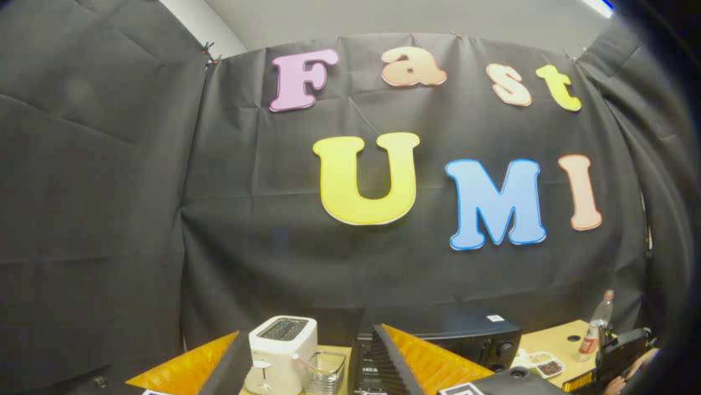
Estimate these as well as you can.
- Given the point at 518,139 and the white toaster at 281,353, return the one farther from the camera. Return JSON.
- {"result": "point at 518,139"}
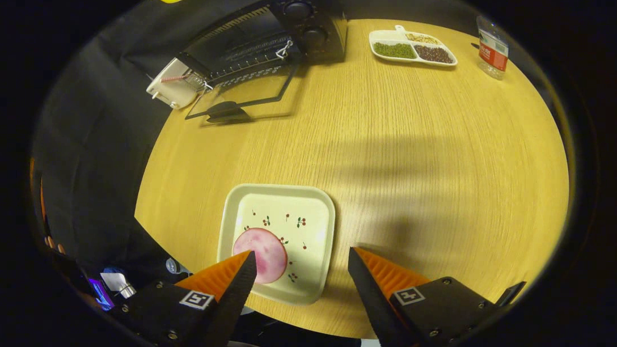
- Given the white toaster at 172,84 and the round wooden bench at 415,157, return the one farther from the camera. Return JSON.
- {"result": "white toaster"}
